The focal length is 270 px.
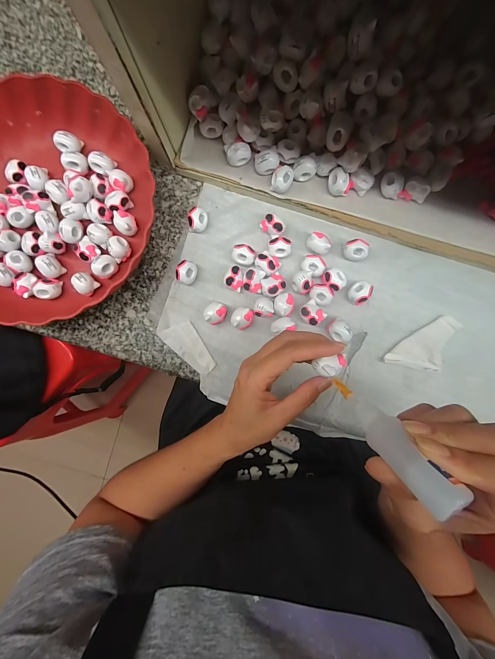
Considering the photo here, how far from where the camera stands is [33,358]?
1.815 feet

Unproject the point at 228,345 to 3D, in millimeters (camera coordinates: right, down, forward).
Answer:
(-21, 17, 296)

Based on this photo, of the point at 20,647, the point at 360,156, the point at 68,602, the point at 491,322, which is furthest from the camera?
the point at 491,322

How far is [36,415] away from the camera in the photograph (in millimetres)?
600

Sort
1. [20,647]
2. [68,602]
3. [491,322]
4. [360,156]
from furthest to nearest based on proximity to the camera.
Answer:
[491,322]
[360,156]
[68,602]
[20,647]

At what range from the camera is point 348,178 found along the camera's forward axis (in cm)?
26.6

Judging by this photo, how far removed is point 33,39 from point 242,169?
306 mm

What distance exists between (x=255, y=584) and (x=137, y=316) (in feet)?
0.850

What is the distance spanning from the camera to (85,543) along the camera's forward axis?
226mm

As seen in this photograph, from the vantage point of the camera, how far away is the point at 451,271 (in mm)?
283

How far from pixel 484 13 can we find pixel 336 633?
0.562 meters

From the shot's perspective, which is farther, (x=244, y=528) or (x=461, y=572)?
(x=461, y=572)

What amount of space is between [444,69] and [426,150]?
0.235 ft

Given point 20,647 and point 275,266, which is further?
point 275,266

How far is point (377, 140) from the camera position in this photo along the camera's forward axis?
0.833 ft

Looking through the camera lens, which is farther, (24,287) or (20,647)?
(24,287)

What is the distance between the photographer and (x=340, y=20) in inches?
9.16

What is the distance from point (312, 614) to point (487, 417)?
0.848ft

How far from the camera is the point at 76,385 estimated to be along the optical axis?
2.145ft

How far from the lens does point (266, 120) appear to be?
24.9 cm

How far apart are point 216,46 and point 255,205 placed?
14.2cm

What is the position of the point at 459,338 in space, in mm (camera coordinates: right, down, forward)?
(231, 9, 287)

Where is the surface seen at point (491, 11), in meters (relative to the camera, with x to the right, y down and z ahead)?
(0.250, -0.326, 0.263)
